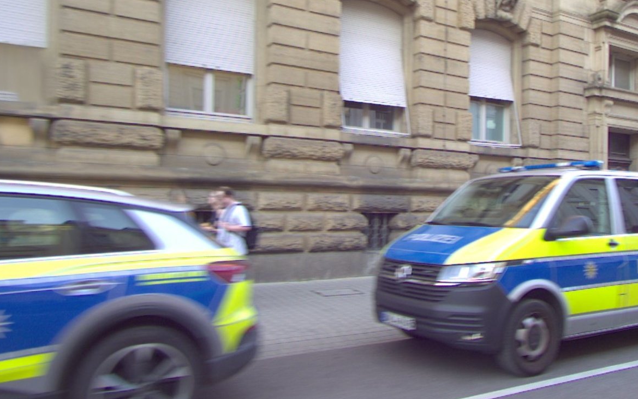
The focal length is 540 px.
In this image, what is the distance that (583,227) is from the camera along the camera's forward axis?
4961mm

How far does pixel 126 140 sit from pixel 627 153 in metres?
14.1

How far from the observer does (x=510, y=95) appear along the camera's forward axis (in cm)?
1375

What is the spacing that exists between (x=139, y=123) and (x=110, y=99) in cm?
57

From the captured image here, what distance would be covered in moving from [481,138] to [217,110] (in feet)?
22.2

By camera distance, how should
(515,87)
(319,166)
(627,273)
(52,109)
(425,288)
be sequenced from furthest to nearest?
(515,87) > (319,166) > (52,109) > (627,273) > (425,288)

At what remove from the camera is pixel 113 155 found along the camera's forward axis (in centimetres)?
930

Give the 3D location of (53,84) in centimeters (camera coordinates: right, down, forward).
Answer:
(-412, -172, 887)

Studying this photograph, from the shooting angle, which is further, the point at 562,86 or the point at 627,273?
the point at 562,86

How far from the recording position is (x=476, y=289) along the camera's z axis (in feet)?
15.0

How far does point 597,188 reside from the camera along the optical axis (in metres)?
5.45

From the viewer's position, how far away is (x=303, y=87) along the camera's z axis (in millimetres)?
10808

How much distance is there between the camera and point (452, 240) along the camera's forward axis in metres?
5.02

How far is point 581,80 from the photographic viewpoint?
14.2 m

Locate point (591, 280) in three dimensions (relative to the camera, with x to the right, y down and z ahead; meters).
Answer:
(2.71, 0.77, 5.11)

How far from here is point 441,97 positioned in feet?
40.3

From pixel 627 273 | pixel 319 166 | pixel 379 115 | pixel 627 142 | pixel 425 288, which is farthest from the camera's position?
pixel 627 142

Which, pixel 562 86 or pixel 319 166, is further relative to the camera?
pixel 562 86

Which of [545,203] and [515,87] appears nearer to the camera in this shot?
[545,203]

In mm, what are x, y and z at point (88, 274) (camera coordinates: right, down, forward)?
(-1368, 428, 3378)

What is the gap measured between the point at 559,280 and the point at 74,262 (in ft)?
13.3

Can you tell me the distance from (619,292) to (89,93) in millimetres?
8235

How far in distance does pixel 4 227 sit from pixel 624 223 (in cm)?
523
